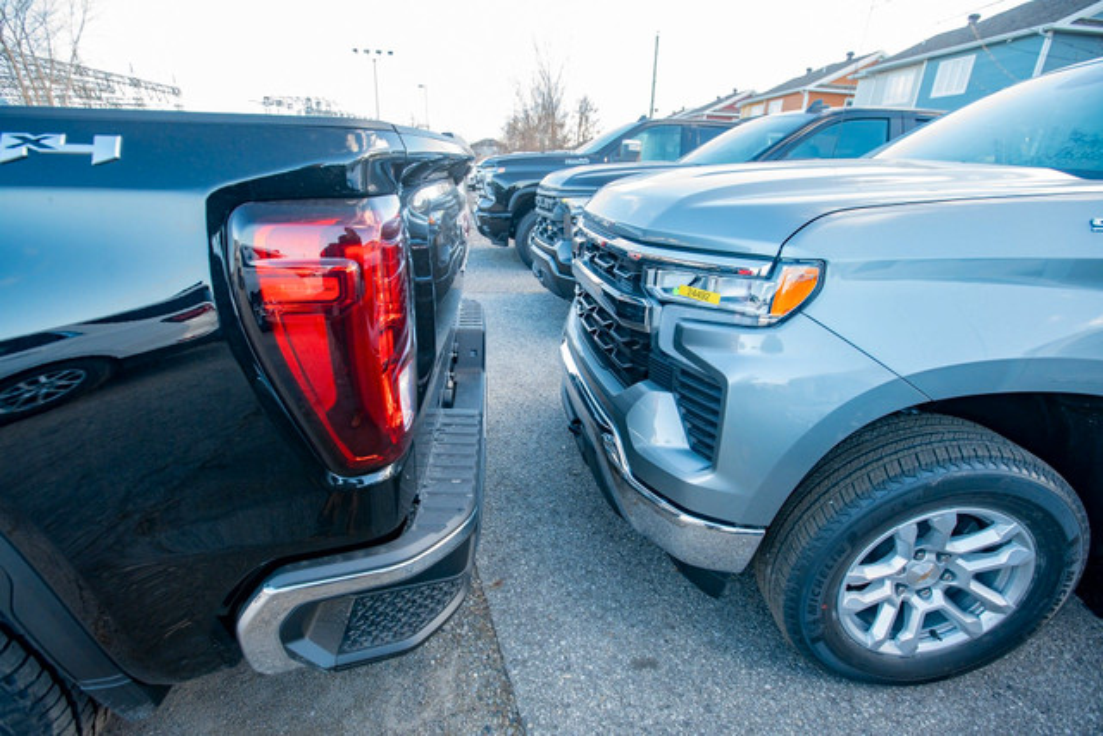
est. distance the silver pickup truck near 862,378 to the taillight lens near 333,321 ... 4.0 feet
est. distance the hood near 790,199 to the surface at 193,228 ... 4.6 feet
est. distance the surface at 812,505 to the surface at 679,454 ... 1.2 feet
